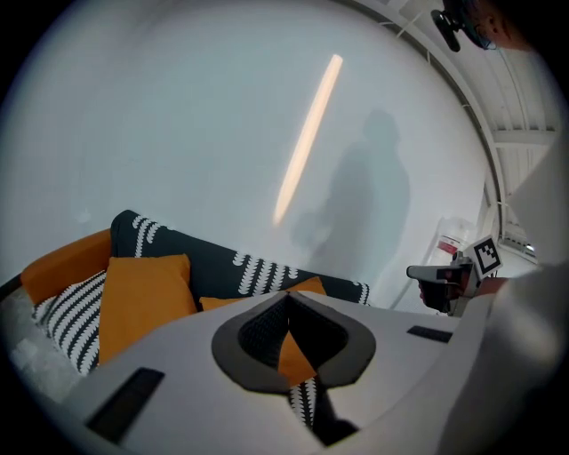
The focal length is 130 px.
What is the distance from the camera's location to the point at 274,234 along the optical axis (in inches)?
23.68

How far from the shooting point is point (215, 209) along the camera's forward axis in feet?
1.80

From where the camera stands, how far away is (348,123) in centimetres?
48.9

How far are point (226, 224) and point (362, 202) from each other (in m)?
0.64

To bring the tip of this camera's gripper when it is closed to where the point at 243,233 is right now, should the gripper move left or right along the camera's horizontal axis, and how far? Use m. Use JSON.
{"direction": "left", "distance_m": 0.197}

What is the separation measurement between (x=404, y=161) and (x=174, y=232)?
1.24m

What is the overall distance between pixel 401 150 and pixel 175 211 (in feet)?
3.92

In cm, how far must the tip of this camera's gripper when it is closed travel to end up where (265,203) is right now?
48.7

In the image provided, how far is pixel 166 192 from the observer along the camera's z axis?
50.6cm

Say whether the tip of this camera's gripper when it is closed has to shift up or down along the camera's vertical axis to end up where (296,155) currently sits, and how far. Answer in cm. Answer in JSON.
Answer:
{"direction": "up", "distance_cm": 35.1}

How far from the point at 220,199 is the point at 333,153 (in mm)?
533

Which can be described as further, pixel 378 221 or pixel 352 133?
pixel 378 221

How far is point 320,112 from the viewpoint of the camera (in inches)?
18.57

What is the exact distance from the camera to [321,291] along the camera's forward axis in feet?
1.85

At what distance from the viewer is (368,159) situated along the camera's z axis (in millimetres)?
539

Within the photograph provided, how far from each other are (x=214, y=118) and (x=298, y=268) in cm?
79.8

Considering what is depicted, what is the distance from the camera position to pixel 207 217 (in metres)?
0.56

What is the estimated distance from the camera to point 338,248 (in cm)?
64.6

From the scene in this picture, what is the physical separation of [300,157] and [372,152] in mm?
357

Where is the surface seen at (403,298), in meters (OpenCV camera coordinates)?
(0.907, 0.546, 0.765)

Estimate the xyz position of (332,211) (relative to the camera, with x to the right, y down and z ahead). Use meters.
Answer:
(0.219, -0.071, 0.595)

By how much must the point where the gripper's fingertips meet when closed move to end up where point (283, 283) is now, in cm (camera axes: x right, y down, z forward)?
(-1.7, 20.5, 47.4)

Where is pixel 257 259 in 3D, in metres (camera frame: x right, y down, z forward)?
(-0.128, 0.151, 0.604)

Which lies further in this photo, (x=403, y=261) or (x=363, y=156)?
(x=403, y=261)
